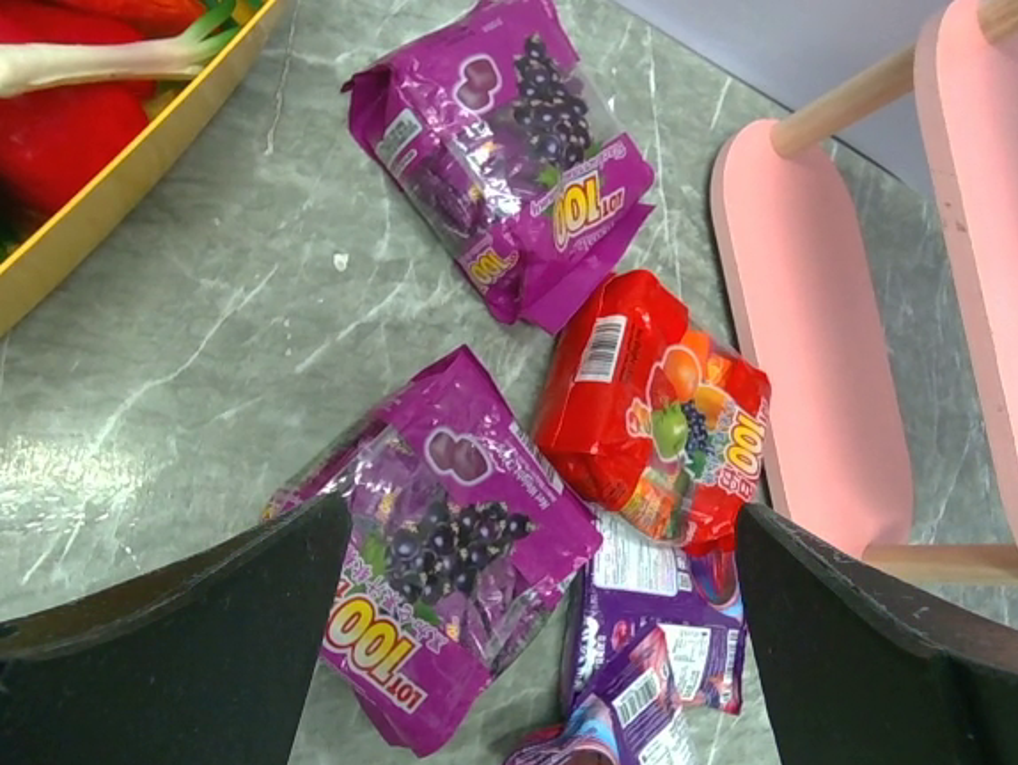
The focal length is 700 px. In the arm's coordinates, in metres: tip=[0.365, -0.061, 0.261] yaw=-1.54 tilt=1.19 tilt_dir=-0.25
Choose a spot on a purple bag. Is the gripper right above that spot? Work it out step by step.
Purple bag: at (483, 116)
Going straight down, the gripper lands at: (277, 551)
Offset right in the picture ≈ 0.064 m
Offset up in the picture ≈ 0.229 m
Picture right, in the arm's axes = (cos(yaw), sin(yaw)) = (cos(-1.54), sin(-1.54)) = (0.031, -1.000)
Picture up, in the arm's axes = (-sin(yaw), cos(yaw)) = (1.000, 0.031)
Move = offset right × picture right + offset up × picture up = 0.064 × (0.031, -1.000) + 0.229 × (1.000, 0.031) = (0.231, -0.057) m
Target = tip + move = (0.365, -0.061) + (0.231, -0.057) = (0.596, -0.118) m
Length of the move = √(0.231² + (-0.057)²) = 0.238 m
Lined up (within 0.02 m)? 0.238 ≥ 0.02, so no
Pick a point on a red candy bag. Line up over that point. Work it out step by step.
Red candy bag: at (651, 417)
Going straight down, the gripper lands at: (277, 551)
Offset right in the picture ≈ 0.194 m
Offset up in the picture ≈ 0.085 m
Picture right, in the arm's axes = (cos(yaw), sin(yaw)) = (cos(-1.54), sin(-1.54)) = (0.031, -1.000)
Picture up, in the arm's axes = (-sin(yaw), cos(yaw)) = (1.000, 0.031)
Move = offset right × picture right + offset up × picture up = 0.194 × (0.031, -1.000) + 0.085 × (1.000, 0.031) = (0.091, -0.191) m
Target = tip + move = (0.365, -0.061) + (0.091, -0.191) = (0.456, -0.252) m
Length of the move = √(0.091² + (-0.191)²) = 0.212 m
Lined up before the move (within 0.02 m)? 0.212 ≥ 0.02, so no
